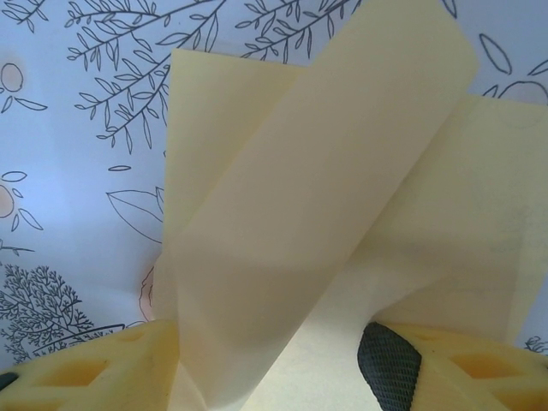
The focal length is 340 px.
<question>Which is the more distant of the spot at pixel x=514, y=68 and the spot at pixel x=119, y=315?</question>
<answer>spot at pixel x=119, y=315</answer>
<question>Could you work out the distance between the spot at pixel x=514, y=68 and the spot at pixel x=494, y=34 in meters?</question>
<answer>0.008</answer>
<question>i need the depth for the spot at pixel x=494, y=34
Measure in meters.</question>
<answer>0.065</answer>
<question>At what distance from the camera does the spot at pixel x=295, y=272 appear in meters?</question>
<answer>0.088</answer>
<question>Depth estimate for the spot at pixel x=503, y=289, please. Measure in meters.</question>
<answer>0.077</answer>
